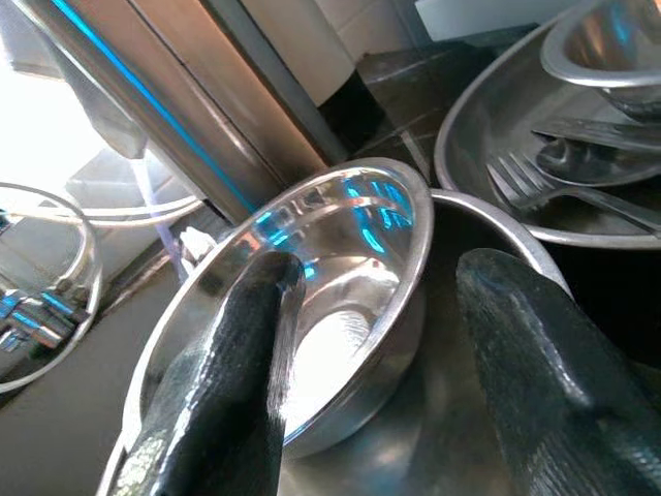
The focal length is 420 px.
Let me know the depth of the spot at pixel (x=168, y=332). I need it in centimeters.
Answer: 19.0
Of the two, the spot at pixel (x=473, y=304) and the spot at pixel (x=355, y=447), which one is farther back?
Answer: spot at pixel (x=355, y=447)
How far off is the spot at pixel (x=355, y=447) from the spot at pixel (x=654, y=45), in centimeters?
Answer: 18.9
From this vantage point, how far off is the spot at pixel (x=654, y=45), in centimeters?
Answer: 15.9
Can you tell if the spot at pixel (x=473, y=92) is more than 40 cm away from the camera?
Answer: No.
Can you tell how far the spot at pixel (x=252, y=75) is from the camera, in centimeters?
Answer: 25.7
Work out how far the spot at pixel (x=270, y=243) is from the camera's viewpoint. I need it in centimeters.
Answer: 21.0
